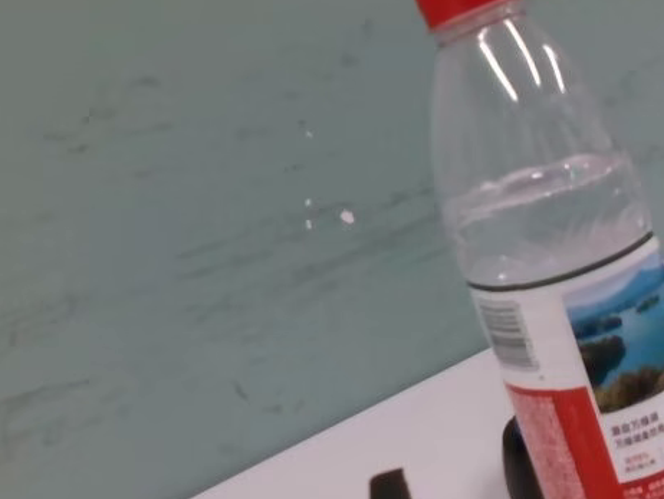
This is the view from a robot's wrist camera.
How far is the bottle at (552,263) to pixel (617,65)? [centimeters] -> Approximately 42.0 cm
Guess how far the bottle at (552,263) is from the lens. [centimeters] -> Approximately 25.9 cm
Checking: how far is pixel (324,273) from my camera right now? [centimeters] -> Approximately 55.8 cm
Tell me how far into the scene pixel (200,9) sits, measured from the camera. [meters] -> Approximately 0.523 m
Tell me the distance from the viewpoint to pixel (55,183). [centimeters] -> Approximately 49.9 cm
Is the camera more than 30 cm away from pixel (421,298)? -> Yes
